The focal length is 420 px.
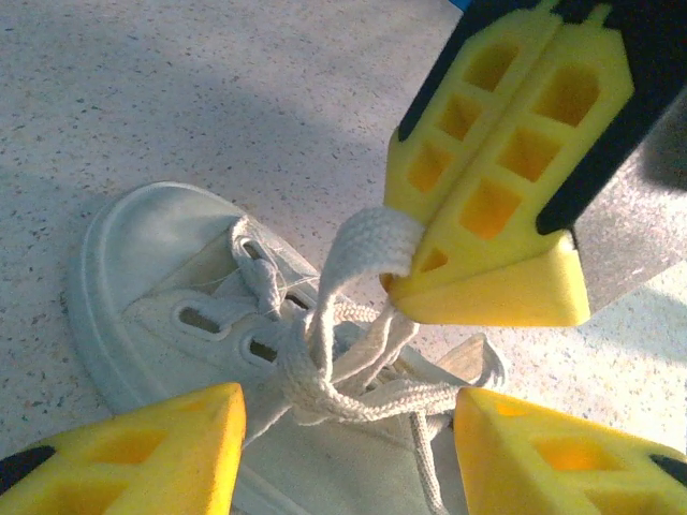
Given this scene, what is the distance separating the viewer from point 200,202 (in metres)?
0.183

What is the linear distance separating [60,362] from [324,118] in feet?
0.793

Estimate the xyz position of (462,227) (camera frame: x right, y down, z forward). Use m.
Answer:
(0.023, -0.006, 0.080)

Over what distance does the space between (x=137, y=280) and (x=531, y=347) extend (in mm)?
247

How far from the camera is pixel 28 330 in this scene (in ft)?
0.585

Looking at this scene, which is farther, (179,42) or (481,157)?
(179,42)

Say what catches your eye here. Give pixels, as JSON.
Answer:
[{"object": "laces", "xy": [353, 376]}]

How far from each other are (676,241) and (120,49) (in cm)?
33.2

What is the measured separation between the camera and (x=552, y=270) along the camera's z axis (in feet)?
0.232

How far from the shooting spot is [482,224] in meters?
0.084

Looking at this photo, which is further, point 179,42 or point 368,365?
point 179,42

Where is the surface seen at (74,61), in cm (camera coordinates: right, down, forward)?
(-17.3, -12.6, 26.6)

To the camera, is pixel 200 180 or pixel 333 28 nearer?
pixel 200 180

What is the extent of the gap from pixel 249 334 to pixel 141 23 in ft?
0.925

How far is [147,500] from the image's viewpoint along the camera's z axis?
0.178 feet

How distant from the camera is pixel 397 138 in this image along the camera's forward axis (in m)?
0.099

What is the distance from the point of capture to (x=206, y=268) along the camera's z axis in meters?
0.170

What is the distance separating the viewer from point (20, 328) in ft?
0.583
